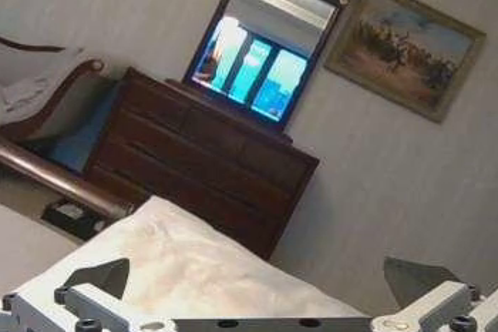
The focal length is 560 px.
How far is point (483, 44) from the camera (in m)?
3.336
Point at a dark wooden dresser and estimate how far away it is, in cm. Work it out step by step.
Location: (170, 144)
Edge pixels: (107, 121), (294, 204)
Span in pixels = √((294 − 107)² + (204 − 121)²) = 205 px
True span ≈ 109.9 cm
Distance = focal length × true span ÷ span in pixels = 560 × 109.9 ÷ 205 = 300.2 cm
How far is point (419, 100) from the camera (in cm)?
337.8
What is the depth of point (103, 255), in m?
1.089
